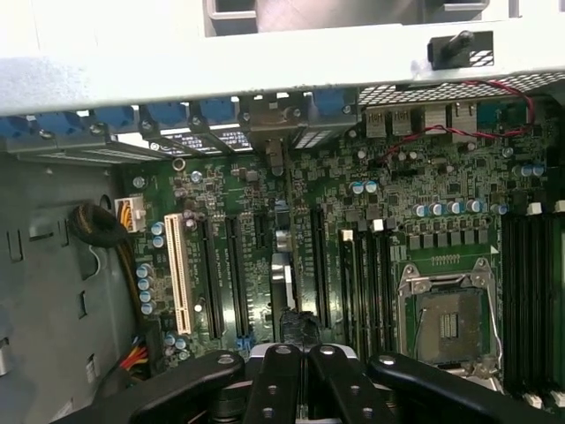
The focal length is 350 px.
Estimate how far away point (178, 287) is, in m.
0.24
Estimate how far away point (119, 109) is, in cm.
12.6
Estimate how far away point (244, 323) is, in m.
0.26
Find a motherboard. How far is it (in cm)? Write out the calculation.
Position in the image: (373, 238)
Edges: (134, 242), (504, 242)
Apparent size = 504 − 134 = 370 px
Real size ≈ 27.7 cm
Distance from the camera = focal length × real size ÷ apparent size = 350 × 27.7 ÷ 370 = 26.2 cm
